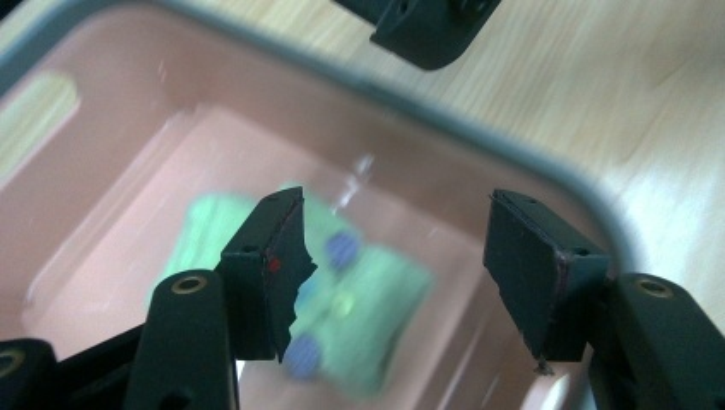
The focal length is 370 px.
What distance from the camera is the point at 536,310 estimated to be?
78mm

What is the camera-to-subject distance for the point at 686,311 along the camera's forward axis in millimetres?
61

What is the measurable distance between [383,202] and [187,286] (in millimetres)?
156

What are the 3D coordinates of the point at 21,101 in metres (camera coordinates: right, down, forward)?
(-0.165, -0.050, 0.179)

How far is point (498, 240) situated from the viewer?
95mm

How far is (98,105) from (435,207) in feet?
0.65

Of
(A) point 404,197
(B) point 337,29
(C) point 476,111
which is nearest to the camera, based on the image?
(A) point 404,197

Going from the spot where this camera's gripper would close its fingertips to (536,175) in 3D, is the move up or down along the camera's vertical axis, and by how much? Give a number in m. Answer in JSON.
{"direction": "up", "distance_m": 0.018}

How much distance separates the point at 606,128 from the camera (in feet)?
0.71

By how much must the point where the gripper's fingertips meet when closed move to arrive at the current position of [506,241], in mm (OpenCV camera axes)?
(26, 1, -23)

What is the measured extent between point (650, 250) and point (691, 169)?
0.06m

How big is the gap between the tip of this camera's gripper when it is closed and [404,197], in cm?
9.4

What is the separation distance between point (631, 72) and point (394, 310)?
21.0 cm

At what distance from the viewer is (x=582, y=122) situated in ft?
0.72

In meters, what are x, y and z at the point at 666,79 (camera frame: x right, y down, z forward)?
(0.184, -0.076, 0.223)

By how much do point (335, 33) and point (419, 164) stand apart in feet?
0.51

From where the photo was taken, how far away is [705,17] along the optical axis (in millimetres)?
235

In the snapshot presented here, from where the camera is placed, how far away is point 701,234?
7.46 inches

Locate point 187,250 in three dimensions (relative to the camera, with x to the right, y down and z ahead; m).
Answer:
(-0.075, 0.019, 0.158)

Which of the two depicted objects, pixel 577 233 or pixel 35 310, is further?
pixel 35 310

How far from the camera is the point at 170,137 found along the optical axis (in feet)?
0.81

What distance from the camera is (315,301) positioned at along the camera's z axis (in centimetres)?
15.8

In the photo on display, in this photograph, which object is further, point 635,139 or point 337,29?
point 337,29

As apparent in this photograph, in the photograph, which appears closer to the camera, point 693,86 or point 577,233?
point 577,233

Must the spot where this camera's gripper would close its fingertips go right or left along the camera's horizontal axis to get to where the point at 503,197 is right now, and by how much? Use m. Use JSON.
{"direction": "right", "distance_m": 0.026}

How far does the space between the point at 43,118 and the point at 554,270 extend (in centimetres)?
24.1

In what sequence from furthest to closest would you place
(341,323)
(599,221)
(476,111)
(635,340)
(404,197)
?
(476,111), (404,197), (341,323), (599,221), (635,340)
